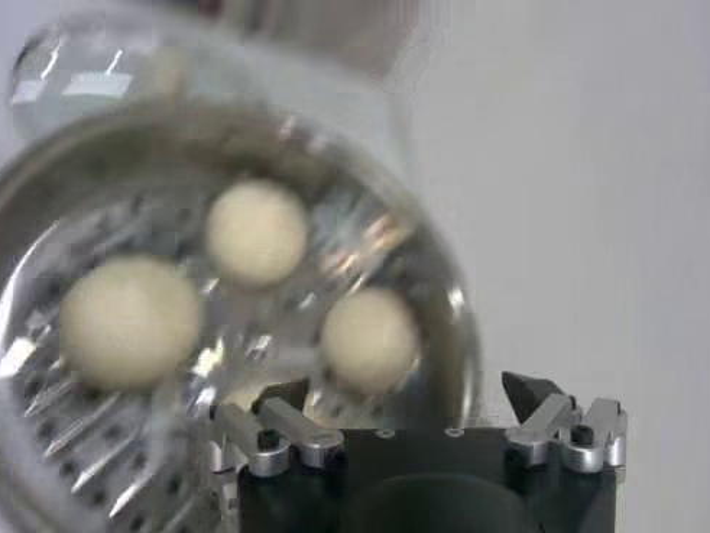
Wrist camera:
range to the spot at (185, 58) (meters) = 0.63
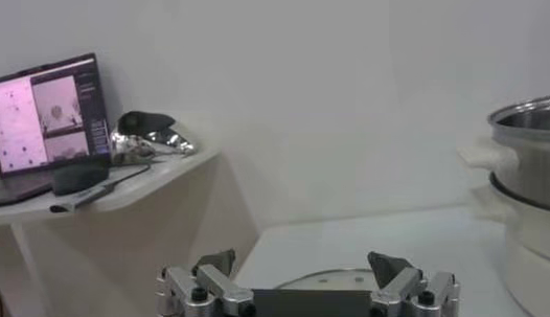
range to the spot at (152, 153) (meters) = 0.74
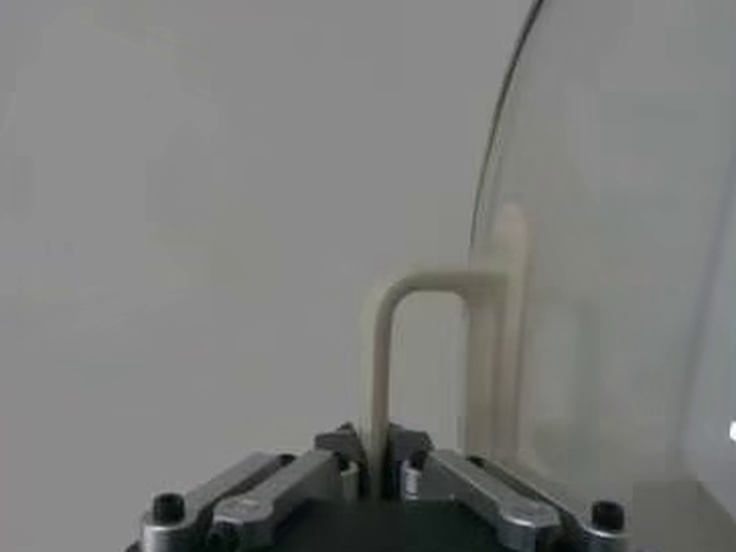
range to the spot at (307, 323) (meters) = 0.62
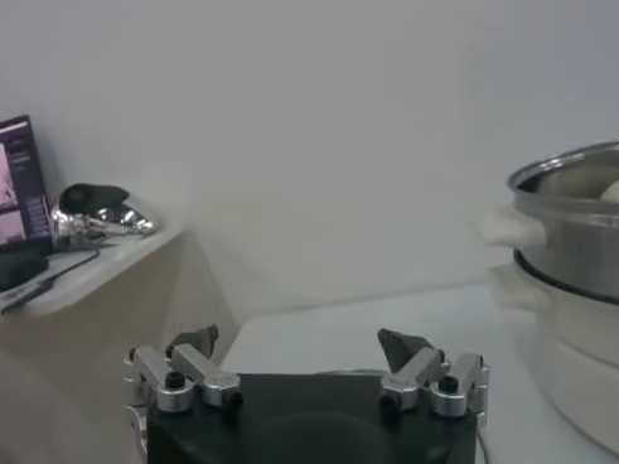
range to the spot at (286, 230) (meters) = 0.75
